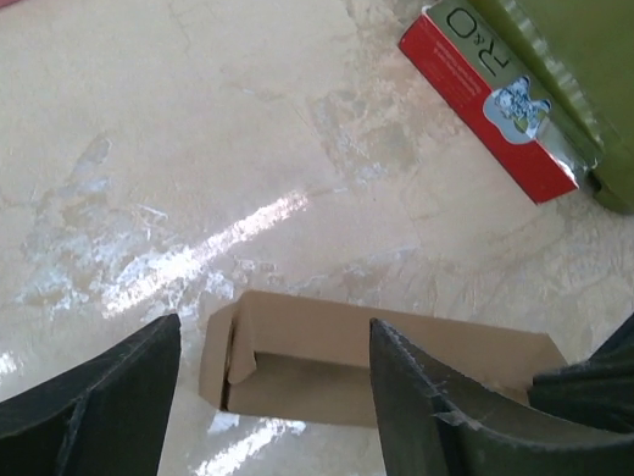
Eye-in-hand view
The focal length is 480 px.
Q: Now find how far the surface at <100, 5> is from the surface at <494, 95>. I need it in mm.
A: approx. 299 millimeters
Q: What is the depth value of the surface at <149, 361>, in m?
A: approx. 0.114 meters
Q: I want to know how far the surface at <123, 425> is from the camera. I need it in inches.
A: approx. 3.8 inches
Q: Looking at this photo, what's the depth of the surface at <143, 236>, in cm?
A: approx. 30.2 centimeters
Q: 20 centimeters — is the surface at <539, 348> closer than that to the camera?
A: no
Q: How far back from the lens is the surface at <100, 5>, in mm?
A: approx. 327 millimeters
